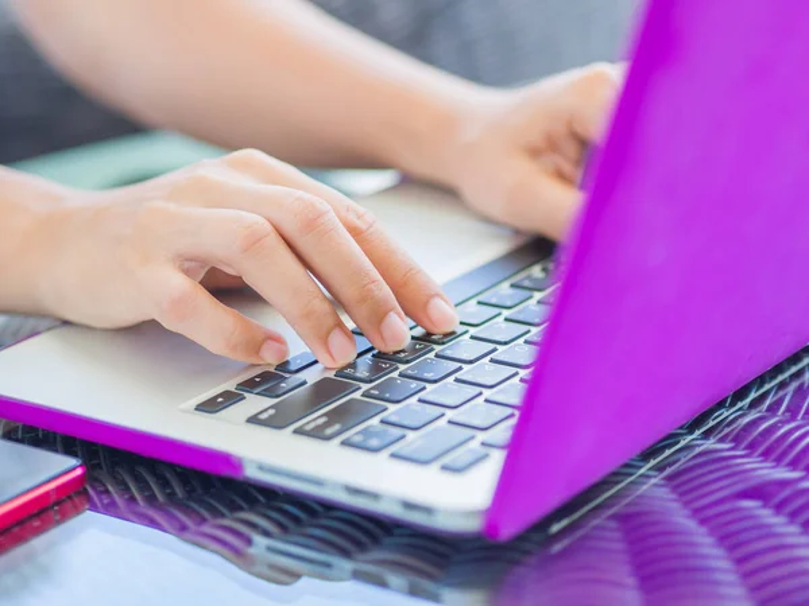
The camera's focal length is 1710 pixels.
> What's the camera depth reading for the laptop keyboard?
About 67.2 centimeters from the camera.
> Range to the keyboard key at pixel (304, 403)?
Looks like 66.2 centimeters.
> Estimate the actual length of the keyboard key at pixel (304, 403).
close to 4.5 centimeters
